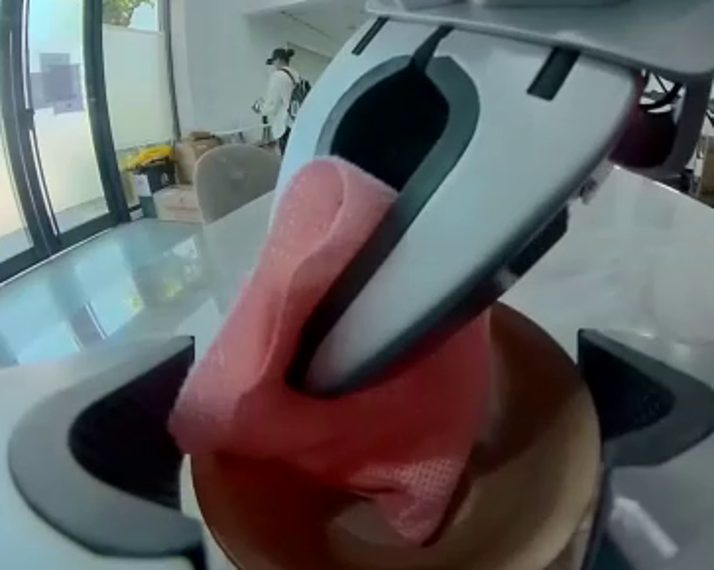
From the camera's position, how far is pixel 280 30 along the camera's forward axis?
11.978 ft

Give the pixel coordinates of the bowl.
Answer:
(537,513)

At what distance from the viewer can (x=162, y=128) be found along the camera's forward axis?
2737mm

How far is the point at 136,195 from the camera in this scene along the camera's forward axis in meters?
2.647

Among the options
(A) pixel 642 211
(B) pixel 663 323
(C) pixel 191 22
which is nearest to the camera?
(B) pixel 663 323

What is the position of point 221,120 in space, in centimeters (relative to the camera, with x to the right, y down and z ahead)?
(-178.6, -195.3, 322.4)

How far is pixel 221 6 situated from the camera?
8.246ft

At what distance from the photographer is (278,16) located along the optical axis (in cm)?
347.4

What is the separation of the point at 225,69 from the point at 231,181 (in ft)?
11.701

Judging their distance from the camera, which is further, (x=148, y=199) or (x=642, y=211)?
(x=148, y=199)

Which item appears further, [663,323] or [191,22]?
[191,22]

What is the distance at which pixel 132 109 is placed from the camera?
2320mm

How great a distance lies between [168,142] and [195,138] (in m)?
0.389

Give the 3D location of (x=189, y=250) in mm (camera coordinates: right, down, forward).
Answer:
(-197, -32, 335)

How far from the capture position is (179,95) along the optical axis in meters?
2.708

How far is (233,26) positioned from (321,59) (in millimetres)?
2865

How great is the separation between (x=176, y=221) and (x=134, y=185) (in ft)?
1.997

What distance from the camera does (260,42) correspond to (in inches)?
133.36

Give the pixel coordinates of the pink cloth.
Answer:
(280,358)
